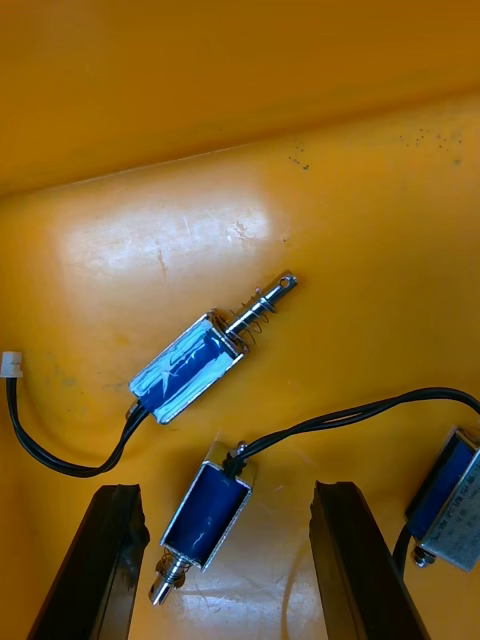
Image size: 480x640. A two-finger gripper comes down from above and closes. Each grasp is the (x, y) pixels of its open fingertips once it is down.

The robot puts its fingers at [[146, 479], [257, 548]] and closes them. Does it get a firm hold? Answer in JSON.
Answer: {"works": true}

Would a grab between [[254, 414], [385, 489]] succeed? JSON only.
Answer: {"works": false, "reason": "misses"}

